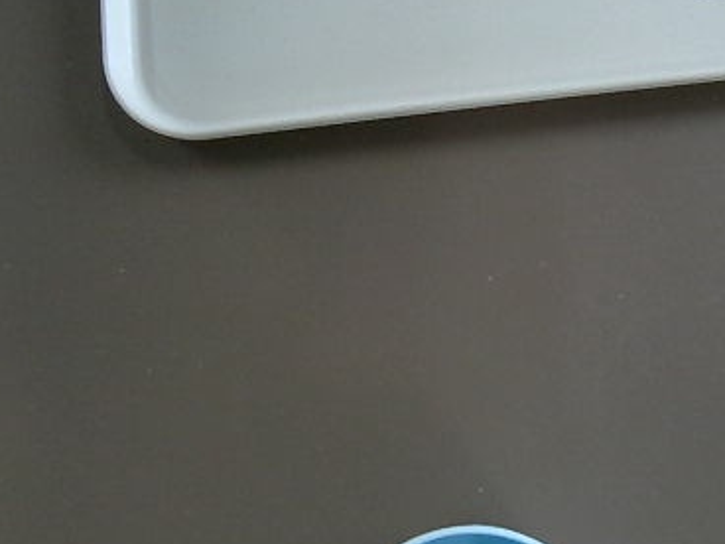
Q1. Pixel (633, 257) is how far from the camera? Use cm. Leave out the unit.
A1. 32.1

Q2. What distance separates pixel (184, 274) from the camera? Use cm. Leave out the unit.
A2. 34.3

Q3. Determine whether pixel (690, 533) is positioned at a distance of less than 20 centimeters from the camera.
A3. Nope.

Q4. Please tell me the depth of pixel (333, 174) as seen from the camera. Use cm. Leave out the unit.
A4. 34.1

